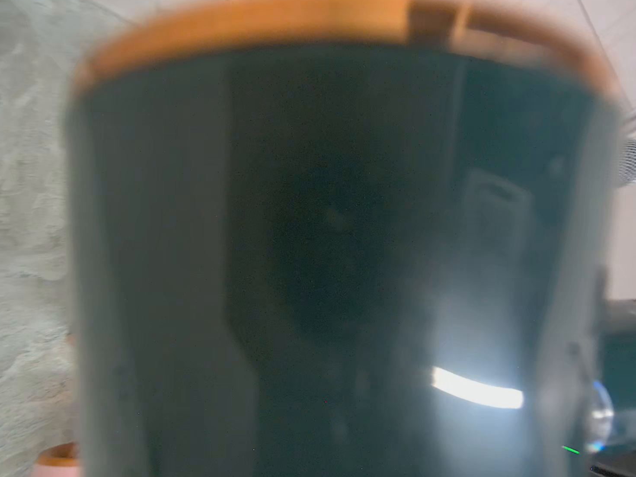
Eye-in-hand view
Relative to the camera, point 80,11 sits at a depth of 13.2 inches.
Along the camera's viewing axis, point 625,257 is 23.2 inches out.
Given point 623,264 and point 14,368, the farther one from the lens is point 623,264.
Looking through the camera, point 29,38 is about 11.7 inches away.
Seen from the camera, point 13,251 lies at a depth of 9.0 inches.
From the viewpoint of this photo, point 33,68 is 11.3 inches away.
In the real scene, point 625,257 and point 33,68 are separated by 38.9 inches, point to point.
